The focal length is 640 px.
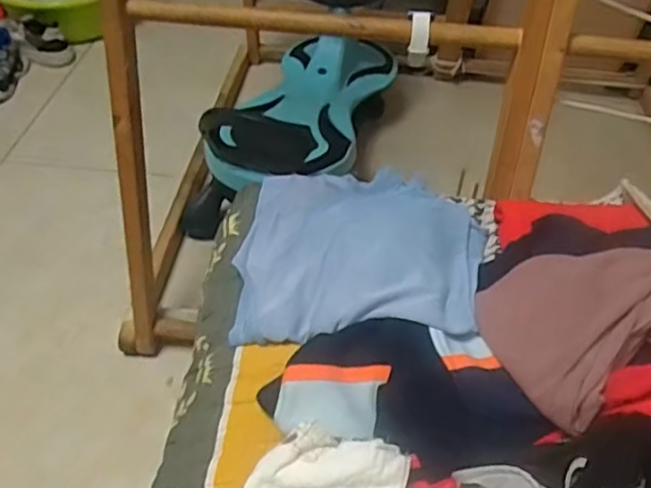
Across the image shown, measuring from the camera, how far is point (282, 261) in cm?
70.9

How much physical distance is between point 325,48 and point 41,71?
2.906 ft

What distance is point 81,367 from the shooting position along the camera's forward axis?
1.123m

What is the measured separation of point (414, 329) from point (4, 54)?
5.375 feet

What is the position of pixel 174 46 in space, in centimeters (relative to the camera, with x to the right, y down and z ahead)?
(-36.4, -48.0, 156.6)

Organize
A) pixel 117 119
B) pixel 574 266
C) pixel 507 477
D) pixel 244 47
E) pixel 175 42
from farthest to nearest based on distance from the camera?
pixel 244 47, pixel 175 42, pixel 117 119, pixel 574 266, pixel 507 477

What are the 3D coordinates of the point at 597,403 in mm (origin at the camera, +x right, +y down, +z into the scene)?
(219, 128, 506)

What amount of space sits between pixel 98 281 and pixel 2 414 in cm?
37.9

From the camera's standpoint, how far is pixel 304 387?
58.4 centimetres

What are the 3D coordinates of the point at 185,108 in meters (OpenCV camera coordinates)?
(-0.360, -0.349, 1.664)

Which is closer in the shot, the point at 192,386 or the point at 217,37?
the point at 192,386

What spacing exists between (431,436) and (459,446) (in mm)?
25

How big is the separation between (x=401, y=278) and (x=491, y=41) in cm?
39.7

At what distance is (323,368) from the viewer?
59.0cm

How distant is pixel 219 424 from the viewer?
24.13 inches

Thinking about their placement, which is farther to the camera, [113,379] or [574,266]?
[113,379]

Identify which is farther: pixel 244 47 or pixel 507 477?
pixel 244 47

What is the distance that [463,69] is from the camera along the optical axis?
1927 millimetres

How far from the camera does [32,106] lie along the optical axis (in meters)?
1.876

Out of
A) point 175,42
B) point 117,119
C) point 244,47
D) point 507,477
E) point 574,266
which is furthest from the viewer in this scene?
point 244,47

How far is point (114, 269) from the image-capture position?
4.615 ft

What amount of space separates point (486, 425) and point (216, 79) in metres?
1.369

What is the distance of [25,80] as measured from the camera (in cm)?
185.5
